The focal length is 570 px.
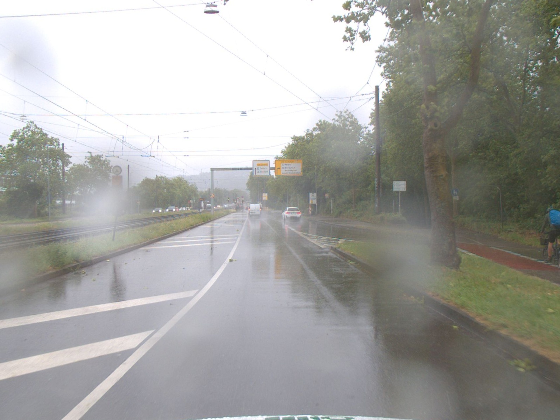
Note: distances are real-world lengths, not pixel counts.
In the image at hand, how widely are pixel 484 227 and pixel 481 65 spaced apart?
1029 inches

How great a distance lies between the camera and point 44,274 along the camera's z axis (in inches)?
454

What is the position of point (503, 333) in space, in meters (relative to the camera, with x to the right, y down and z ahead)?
(2.57, 1.35, 6.52)

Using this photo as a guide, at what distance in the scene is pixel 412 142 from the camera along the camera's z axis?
52.4 metres

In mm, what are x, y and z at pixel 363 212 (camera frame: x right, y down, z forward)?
(8192, 279, 55202)

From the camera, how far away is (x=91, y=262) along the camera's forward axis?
14.3 meters

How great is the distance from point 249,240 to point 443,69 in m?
62.1

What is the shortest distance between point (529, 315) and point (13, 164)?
82996 millimetres

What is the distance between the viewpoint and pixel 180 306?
29.2ft

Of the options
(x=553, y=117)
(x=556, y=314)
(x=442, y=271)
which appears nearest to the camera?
(x=556, y=314)

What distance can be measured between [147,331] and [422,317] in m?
3.72

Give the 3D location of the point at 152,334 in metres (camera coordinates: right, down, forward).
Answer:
(-1.55, 1.44, 6.88)

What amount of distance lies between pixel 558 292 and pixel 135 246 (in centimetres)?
1406

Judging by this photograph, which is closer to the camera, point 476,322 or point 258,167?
point 476,322

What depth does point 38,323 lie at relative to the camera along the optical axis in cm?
743

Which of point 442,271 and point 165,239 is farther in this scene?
point 165,239

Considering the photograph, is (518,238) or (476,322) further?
(518,238)

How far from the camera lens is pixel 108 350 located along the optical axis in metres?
6.12

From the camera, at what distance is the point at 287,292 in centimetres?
7375

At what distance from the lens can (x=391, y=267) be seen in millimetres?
12537

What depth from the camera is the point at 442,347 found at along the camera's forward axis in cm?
1145

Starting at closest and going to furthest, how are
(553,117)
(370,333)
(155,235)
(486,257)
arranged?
(370,333) < (486,257) < (155,235) < (553,117)

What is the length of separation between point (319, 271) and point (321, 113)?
19520 mm
